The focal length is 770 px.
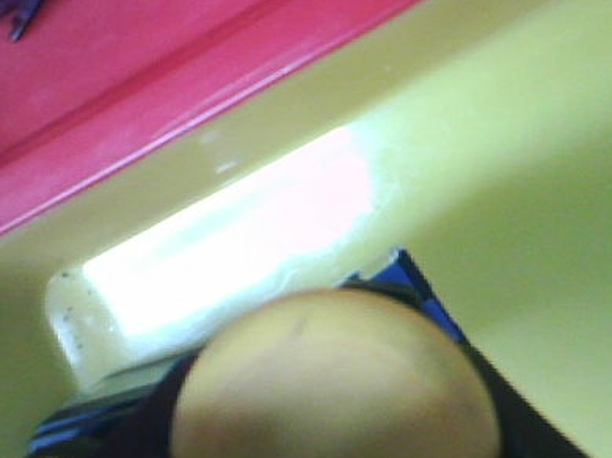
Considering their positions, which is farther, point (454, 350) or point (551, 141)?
point (551, 141)

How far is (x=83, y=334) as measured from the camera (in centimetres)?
21.5

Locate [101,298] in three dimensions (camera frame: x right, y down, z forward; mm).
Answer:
(-56, 19, 212)

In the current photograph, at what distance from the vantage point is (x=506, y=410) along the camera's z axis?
0.304 feet

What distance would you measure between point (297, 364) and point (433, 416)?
0.02 metres

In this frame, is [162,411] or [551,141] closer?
[162,411]

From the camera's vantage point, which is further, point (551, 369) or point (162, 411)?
point (551, 369)

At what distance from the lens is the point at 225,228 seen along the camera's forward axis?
203 mm

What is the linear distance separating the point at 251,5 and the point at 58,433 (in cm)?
11.1

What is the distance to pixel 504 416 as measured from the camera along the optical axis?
0.298ft

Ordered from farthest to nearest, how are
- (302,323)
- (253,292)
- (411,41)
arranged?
1. (253,292)
2. (411,41)
3. (302,323)

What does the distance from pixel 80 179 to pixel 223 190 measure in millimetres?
39

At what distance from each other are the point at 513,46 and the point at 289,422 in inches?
5.07

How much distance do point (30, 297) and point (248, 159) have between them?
7.0cm

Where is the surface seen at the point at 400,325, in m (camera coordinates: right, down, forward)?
(0.011, 0.011, 0.088)

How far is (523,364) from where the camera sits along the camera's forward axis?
0.631ft

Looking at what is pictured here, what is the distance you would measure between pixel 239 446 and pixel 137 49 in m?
0.14

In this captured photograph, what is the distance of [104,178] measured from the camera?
0.18m

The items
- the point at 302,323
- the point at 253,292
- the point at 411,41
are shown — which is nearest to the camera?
the point at 302,323

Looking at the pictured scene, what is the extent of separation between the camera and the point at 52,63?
0.21m

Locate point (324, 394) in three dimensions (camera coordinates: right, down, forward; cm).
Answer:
(0.2, 1.8, 8.5)

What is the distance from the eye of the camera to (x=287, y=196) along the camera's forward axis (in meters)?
0.20

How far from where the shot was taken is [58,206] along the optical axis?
0.18 m
